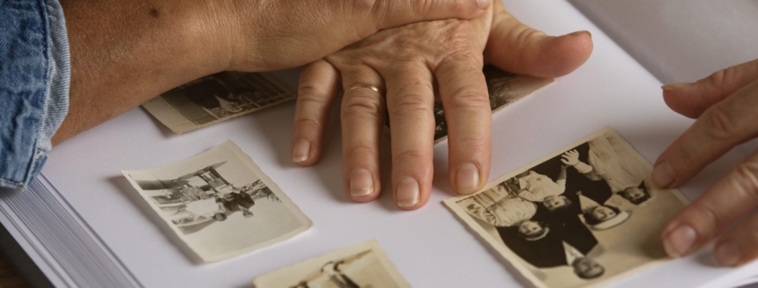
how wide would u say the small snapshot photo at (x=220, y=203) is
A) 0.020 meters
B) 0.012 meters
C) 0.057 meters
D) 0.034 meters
C

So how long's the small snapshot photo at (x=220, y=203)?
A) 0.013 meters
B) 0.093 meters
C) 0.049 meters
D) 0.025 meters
B

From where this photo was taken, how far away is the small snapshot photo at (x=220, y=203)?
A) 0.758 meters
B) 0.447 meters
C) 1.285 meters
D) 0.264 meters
B

